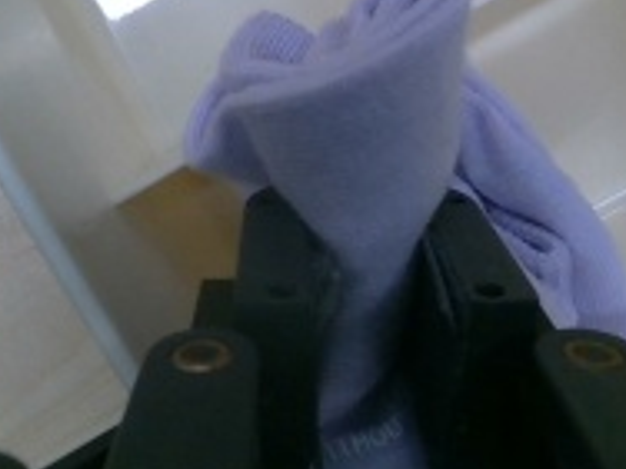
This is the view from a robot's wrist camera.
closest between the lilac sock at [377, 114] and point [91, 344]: lilac sock at [377, 114]
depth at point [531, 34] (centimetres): 16
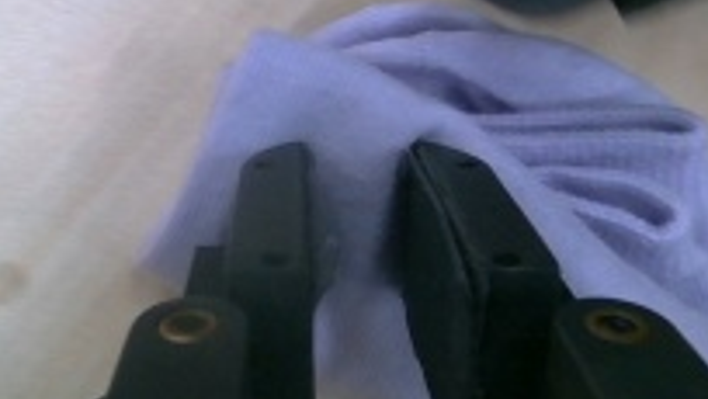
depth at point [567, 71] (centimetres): 11
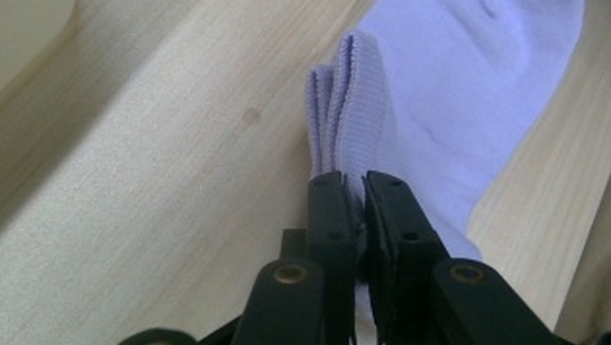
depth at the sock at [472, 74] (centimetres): 18
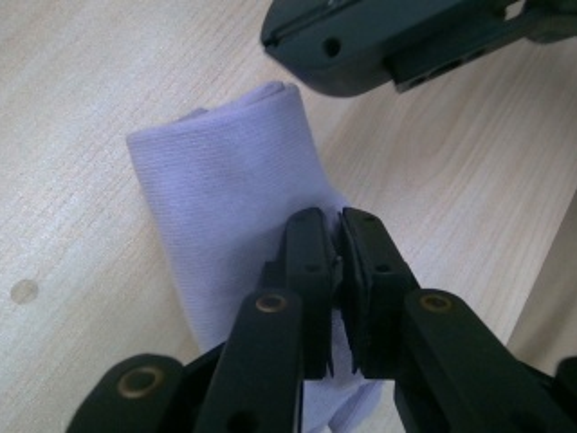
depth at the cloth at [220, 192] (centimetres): 8
